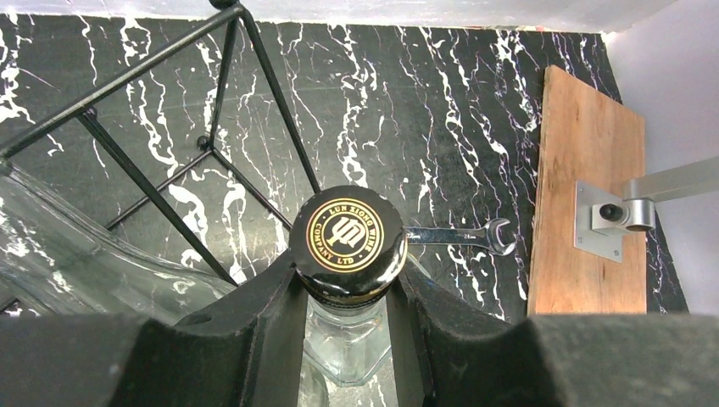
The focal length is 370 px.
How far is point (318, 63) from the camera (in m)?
0.404
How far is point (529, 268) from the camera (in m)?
0.474
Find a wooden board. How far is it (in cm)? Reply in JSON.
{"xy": [593, 129], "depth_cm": 55.8}
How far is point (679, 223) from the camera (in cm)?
60.9
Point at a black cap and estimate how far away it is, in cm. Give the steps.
Location: (348, 239)
Opposite edges: (294, 262), (403, 230)
Span in pixels = √((403 − 294)² + (262 − 230)²) = 114 px
True span ≈ 3.1 cm
Distance = focal length × true span ÷ span in pixels = 370 × 3.1 ÷ 114 = 10.1 cm
